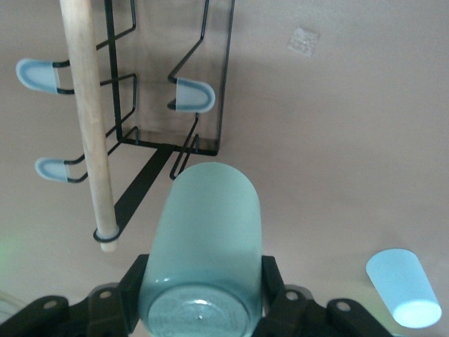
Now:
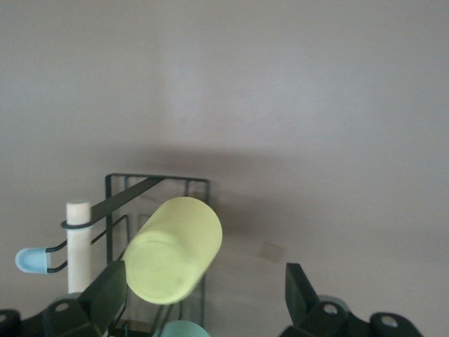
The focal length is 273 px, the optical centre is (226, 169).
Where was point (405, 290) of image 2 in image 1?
out of view
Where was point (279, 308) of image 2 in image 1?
[304, 113]
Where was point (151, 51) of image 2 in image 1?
out of view
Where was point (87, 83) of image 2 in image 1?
out of view
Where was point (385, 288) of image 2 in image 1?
[435, 88]
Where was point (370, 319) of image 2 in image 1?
on the gripper
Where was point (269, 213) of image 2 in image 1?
out of view
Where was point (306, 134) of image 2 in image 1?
out of view
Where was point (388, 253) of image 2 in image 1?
out of view
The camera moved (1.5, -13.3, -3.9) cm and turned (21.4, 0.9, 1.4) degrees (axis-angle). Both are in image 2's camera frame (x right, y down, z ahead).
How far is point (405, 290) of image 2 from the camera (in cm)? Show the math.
In image 1: out of view, so can't triangulate
Depth ≈ 34.4 cm
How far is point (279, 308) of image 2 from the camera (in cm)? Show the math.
In image 1: (304, 113)
Lens distortion: small
Corrected for the turn = (304, 113) rotated by (-21.4, -0.9, -1.4) degrees = (299, 214)
Parallax in y = 214 - 308 = -94 px
Pixels from centre = 214 - 169 = 45 px
Depth = (focal length · move down - pixels from centre · move ahead) / parallax = (273 · (-13.3) - 45 · (-3.9)) / (-94) = (-3630.9 - (-175.5)) / (-94) = -3455.4 / (-94) = 36.8 cm
